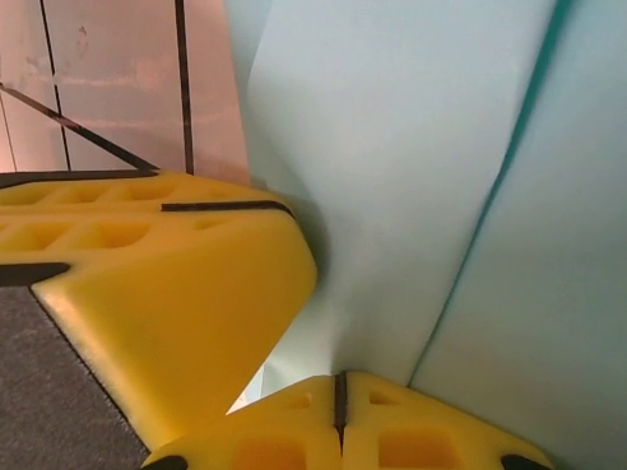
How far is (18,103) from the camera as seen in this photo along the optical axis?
0.237m

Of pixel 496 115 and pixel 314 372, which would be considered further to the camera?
pixel 314 372

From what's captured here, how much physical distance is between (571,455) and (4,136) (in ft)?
1.007

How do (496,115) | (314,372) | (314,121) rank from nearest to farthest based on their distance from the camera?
(496,115)
(314,121)
(314,372)

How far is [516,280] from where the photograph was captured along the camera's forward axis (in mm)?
64

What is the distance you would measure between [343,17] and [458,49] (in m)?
0.021

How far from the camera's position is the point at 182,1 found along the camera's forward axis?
0.347 feet

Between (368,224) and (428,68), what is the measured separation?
2.7 centimetres

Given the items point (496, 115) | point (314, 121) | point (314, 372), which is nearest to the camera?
point (496, 115)

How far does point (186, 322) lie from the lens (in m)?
0.073

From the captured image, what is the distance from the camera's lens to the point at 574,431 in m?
0.063

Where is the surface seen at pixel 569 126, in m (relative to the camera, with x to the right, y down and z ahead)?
(0.028, -0.012, 0.054)

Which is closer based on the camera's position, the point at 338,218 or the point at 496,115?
the point at 496,115

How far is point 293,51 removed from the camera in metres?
0.084

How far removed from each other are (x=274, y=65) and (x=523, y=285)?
0.056 metres

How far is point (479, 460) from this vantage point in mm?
62

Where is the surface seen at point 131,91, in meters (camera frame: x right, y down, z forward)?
(-0.049, -0.039, 0.137)

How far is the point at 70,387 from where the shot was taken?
0.225ft

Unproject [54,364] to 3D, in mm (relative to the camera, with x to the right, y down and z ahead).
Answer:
(-34, 17, 67)

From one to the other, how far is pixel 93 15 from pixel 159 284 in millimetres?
110

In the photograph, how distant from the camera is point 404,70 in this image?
0.223ft

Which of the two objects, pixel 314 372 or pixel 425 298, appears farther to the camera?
pixel 314 372

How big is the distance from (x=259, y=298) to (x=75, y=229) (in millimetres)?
31
